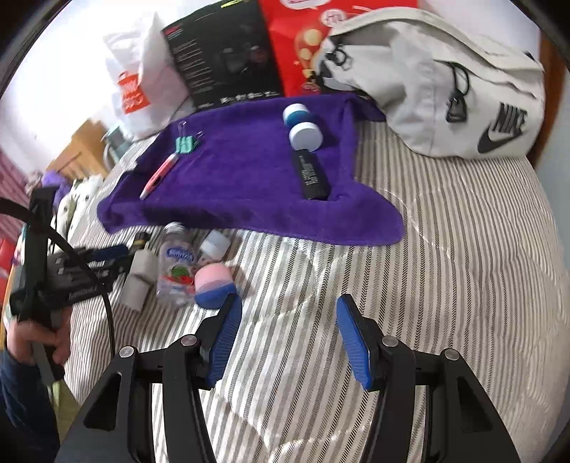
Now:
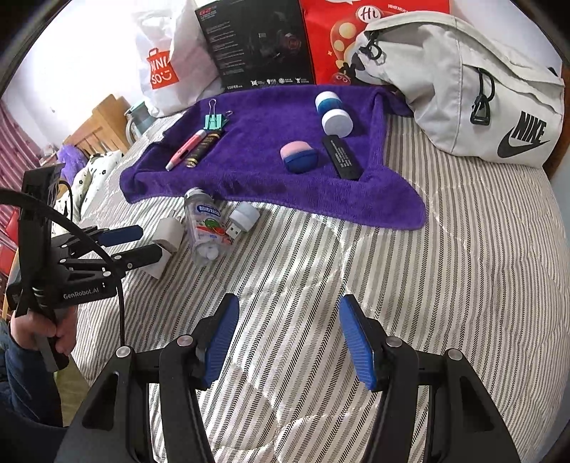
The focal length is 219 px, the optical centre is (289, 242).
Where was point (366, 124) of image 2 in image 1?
[336, 135]
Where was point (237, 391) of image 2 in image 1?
[223, 419]
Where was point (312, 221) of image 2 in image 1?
[284, 245]
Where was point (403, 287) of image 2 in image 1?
[383, 305]
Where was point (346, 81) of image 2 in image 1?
[315, 90]
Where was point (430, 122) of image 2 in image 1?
[403, 125]
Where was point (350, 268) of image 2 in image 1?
[325, 292]
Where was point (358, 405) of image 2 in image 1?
[345, 427]
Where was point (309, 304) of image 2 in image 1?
[285, 332]
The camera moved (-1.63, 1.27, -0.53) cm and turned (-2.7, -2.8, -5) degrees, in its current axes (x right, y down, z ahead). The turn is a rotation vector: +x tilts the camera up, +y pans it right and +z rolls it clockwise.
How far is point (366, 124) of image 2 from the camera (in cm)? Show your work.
In image 1: (336, 135)
Lens distortion: too large to triangulate
Depth by eye ≈ 24.7 cm
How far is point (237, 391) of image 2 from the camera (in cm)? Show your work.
In image 1: (223, 419)
Lens distortion: too large to triangulate
Depth by eye ≈ 13.9 cm
